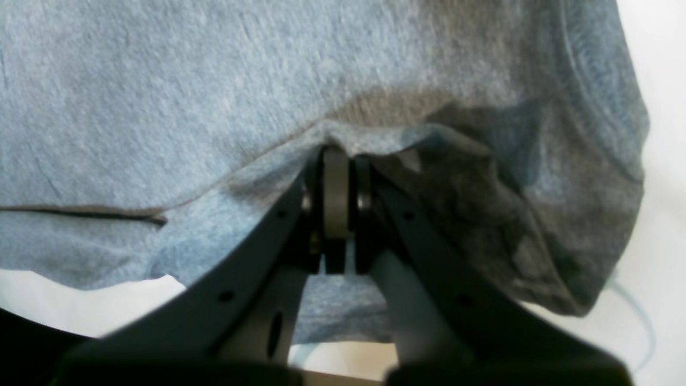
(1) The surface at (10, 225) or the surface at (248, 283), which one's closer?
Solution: surface at (248, 283)
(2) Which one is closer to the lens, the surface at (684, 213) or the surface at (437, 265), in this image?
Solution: surface at (437, 265)
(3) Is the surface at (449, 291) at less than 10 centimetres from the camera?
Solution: Yes
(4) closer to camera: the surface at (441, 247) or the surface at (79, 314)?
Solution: surface at (441, 247)
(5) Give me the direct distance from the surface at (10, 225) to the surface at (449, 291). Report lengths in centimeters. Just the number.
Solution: 32.1
